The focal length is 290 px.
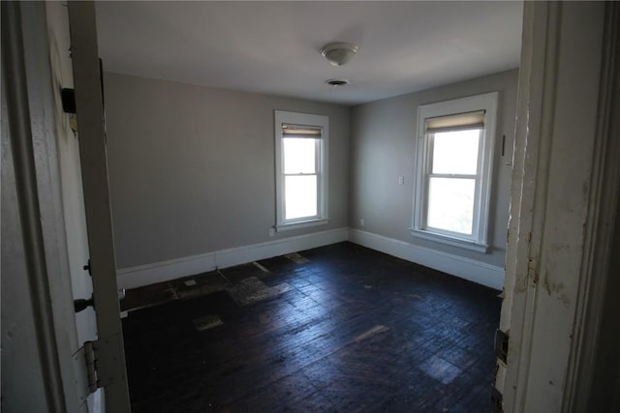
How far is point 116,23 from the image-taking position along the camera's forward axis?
1.92 m

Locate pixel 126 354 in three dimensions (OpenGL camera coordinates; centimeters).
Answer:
(-138, -111, -216)

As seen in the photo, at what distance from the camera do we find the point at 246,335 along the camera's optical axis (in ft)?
7.93

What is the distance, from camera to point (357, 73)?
3.03m

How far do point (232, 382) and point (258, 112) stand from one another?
319cm

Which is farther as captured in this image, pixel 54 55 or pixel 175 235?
pixel 175 235

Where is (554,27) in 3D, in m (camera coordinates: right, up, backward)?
(0.43, 0.31, -0.50)

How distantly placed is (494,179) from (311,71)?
2302 mm

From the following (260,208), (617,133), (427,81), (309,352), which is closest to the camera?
(617,133)

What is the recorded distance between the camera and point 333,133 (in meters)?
4.75

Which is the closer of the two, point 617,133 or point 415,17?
point 617,133

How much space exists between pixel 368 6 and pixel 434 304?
8.79 ft

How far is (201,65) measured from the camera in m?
2.74

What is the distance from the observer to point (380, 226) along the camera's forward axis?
15.0ft

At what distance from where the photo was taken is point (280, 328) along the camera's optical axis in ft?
8.28

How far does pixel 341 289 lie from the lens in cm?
328

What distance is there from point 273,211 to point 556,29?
12.8 ft

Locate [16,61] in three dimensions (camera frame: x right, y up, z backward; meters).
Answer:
(-0.41, 0.20, -0.40)

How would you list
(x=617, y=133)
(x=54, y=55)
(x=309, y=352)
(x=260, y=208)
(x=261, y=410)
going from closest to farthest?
(x=617, y=133) < (x=54, y=55) < (x=261, y=410) < (x=309, y=352) < (x=260, y=208)

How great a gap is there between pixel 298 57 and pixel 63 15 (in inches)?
75.1

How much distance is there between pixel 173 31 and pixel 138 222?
2127 mm

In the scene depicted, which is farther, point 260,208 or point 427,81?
point 260,208

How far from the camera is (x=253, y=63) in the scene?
2.68m
